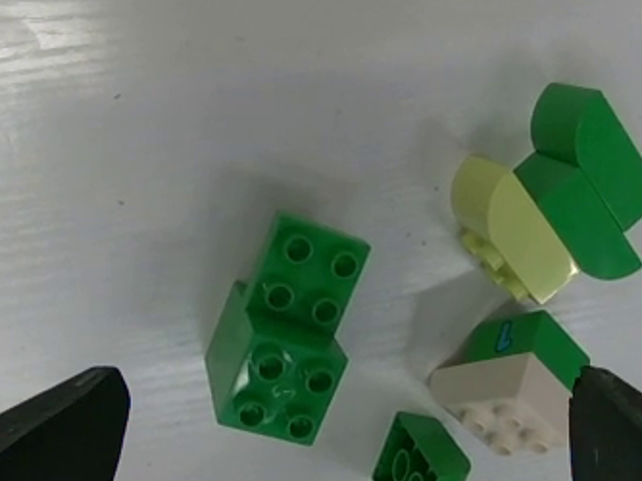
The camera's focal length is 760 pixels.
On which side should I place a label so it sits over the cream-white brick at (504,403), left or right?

Right.

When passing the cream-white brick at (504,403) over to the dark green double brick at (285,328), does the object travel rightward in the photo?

No.

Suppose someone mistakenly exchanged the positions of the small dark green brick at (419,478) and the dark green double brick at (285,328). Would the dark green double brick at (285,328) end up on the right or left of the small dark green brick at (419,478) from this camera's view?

Right.

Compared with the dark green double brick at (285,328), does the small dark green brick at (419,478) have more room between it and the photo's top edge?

Yes.

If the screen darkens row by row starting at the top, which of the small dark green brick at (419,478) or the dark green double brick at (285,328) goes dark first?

The dark green double brick.

